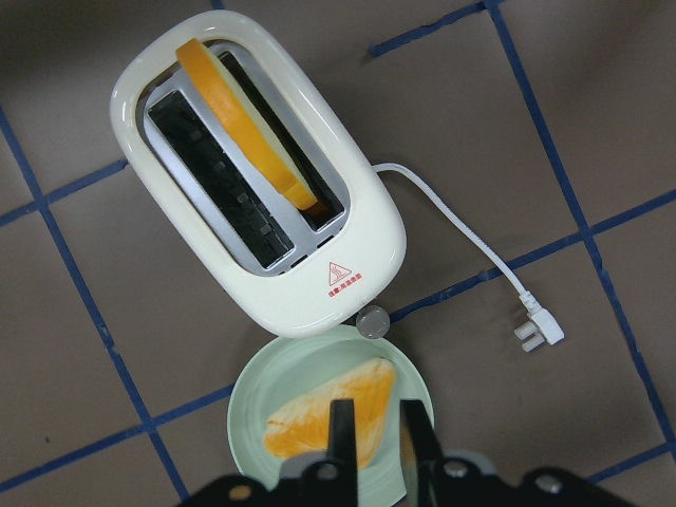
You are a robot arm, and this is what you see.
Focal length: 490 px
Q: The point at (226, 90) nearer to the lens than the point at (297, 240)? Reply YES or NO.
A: YES
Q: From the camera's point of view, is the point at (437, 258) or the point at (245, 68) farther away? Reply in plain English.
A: Comparing the point at (245, 68) with the point at (437, 258), the object at greater depth is the point at (437, 258).
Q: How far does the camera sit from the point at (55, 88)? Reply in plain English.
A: The z-distance from the camera to the point at (55, 88) is 475mm.
